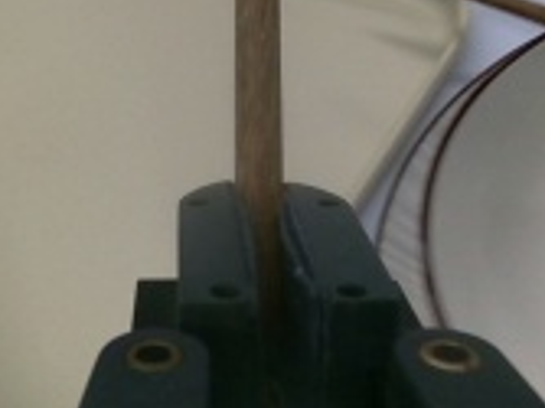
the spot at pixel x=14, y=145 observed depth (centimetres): 29
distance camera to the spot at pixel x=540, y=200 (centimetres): 17
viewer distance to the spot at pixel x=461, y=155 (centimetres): 15
